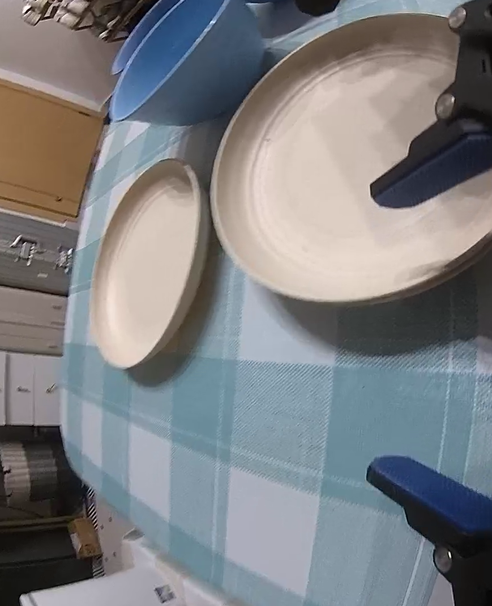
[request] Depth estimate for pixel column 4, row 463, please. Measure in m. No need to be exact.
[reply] 1.46 m.
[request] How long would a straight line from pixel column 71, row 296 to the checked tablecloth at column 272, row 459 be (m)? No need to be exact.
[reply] Just about 0.52 m.
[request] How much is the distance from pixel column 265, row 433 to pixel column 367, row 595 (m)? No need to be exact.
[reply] Close to 0.14 m.
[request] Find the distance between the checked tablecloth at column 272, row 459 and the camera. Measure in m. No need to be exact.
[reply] The depth is 0.22 m.
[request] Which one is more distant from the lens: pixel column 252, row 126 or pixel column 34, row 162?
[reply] Pixel column 34, row 162 is farther.
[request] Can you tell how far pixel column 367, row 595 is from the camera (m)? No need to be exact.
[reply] It's about 0.15 m away.
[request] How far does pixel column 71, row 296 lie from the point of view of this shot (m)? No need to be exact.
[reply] It's 0.59 m away.
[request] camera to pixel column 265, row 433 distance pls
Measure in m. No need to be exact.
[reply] I'd estimate 0.23 m.
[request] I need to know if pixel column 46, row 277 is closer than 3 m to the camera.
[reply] yes
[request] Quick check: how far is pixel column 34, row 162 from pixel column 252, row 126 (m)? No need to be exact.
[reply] Looks like 2.82 m.
